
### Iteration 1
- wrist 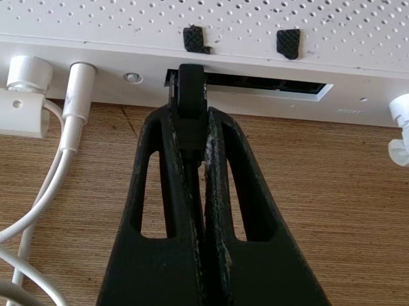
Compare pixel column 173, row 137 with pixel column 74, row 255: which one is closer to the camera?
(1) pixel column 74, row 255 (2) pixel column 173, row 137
(2)

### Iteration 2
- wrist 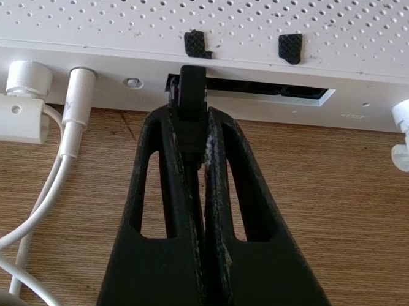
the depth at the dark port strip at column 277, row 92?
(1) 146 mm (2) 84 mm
(1)
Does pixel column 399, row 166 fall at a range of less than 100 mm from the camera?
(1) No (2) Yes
(1)
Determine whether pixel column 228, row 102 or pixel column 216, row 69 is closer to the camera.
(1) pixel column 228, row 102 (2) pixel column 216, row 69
(2)
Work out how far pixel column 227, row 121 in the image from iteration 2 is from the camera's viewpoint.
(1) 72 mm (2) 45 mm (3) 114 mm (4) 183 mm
(3)
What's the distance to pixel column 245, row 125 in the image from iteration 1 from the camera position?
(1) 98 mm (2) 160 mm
(2)
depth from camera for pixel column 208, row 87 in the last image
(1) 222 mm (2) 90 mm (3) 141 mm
(3)
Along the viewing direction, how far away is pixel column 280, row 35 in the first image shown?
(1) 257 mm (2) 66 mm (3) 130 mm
(3)
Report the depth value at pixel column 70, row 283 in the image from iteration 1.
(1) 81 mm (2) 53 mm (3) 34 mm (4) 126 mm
(4)
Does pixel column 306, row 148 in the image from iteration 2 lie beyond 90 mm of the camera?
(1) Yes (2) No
(1)
